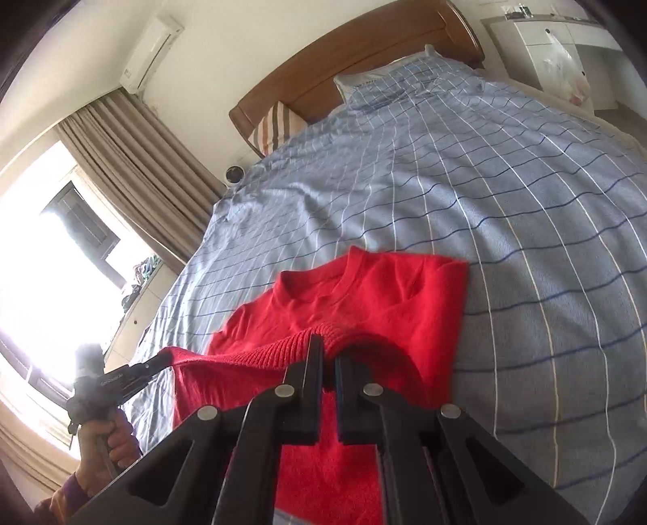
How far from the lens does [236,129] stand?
1618mm

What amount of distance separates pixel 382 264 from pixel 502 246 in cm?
13.4

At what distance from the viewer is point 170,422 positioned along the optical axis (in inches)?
13.09

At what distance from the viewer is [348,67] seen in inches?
43.95

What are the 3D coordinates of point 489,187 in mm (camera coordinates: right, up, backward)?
(201, 111, -249)

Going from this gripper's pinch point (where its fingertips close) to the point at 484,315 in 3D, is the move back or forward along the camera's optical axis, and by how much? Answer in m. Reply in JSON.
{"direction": "forward", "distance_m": 0.046}

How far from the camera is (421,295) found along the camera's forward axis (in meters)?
0.217

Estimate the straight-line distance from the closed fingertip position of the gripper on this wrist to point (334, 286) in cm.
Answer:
18.8

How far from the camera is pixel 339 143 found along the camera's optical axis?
2.862 feet

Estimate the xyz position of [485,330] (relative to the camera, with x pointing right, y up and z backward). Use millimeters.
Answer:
(126, -43, -168)

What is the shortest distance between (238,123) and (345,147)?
51.63 inches

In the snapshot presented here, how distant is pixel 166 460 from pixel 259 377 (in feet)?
0.350

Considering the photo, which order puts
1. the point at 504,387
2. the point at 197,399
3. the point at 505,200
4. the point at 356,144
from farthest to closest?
the point at 356,144, the point at 505,200, the point at 197,399, the point at 504,387

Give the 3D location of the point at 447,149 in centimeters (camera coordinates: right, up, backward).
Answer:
(21.9, 23.4, -37.5)

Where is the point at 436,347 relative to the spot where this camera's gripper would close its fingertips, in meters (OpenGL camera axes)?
(0.081, -0.017, -0.041)

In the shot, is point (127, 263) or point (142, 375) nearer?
point (142, 375)

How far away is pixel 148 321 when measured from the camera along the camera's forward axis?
1591mm

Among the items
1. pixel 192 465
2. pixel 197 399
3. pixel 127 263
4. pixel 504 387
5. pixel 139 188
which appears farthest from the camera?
pixel 127 263

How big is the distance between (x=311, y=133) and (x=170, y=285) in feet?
5.364

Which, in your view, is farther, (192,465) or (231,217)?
(231,217)

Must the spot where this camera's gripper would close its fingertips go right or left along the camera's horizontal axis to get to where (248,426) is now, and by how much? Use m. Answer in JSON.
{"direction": "left", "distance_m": 0.023}

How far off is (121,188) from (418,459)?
2.350 metres

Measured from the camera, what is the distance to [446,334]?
176 mm

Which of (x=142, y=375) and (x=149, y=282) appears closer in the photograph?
(x=142, y=375)

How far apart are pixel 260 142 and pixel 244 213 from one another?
3.120ft

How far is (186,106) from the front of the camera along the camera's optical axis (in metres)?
1.586

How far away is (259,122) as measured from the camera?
153.5cm
